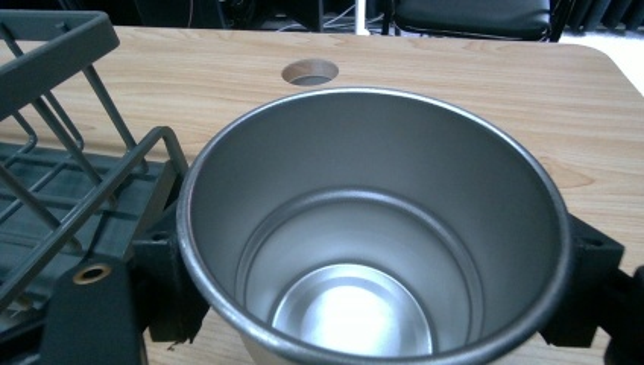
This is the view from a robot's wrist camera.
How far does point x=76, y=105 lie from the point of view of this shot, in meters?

about 0.269 meters

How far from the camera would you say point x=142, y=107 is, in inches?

about 10.4 inches

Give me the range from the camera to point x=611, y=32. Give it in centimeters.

about 159.7 centimeters

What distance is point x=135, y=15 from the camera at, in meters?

about 1.305 meters

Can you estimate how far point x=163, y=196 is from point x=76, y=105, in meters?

about 0.195 meters

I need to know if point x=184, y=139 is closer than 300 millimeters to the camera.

yes

